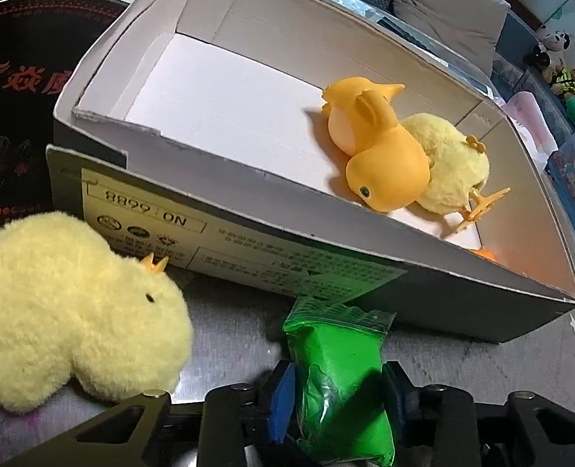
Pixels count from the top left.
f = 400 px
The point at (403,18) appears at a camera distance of 155.9 centimeters.
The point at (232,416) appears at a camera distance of 8.4 centimeters.
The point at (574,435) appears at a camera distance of 6.1 centimeters.
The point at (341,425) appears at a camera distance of 13.3 centimeters.
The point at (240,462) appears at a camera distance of 6.6 centimeters.
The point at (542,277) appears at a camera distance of 22.5 centimeters.
